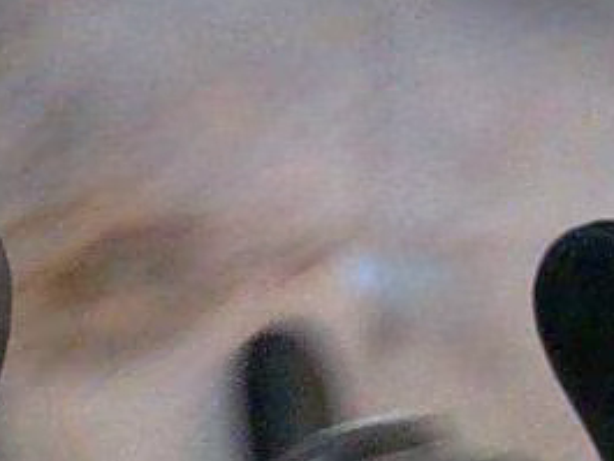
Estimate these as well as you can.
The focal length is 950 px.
the surface at [100, 126] depth estimate = 62.1 centimetres
the surface at [89, 96] depth estimate = 62.1 centimetres
camera depth of the surface at [54, 84] = 61.9 centimetres
